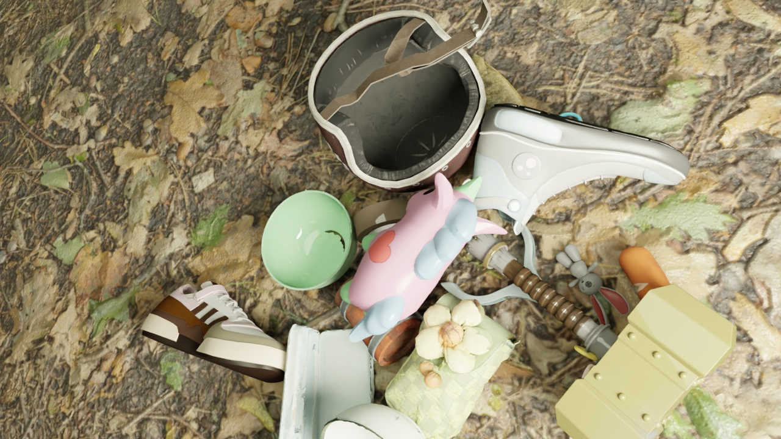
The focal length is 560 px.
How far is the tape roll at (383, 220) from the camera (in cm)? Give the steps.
Edge pixels: (354, 226), (408, 201)
Physical size across the view ≈ 8.5 cm
Apparent size = sqrt((408 - 354)^2 + (226 - 201)^2) = 60 px
Depth = focal length * physical size / apparent size = 560 * 8.5 / 60 = 79.3 cm
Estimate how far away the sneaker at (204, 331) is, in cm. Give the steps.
Edge pixels: (144, 319), (284, 372)
Physical size across the view ≈ 22.8 cm
Apparent size = sqrt((284 - 144)^2 + (372 - 319)^2) = 150 px
Depth = focal length * physical size / apparent size = 560 * 22.8 / 150 = 85.1 cm
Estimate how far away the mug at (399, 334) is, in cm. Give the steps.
Edge pixels: (335, 296), (417, 334)
Physical size across the view ≈ 12.6 cm
Apparent size = sqrt((417 - 335)^2 + (334 - 296)^2) = 90 px
Depth = focal length * physical size / apparent size = 560 * 12.6 / 90 = 78.4 cm
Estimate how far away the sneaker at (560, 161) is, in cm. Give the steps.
Edge pixels: (481, 123), (686, 176)
Physical size across the view ≈ 26.8 cm
Apparent size = sqrt((686 - 481)^2 + (176 - 123)^2) = 212 px
Depth = focal length * physical size / apparent size = 560 * 26.8 / 212 = 70.8 cm
